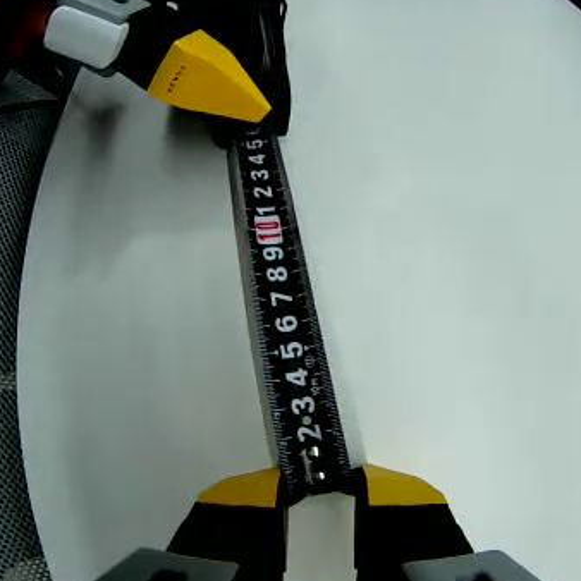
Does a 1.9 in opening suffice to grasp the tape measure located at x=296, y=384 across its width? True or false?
true
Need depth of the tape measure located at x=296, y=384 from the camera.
11.4 cm
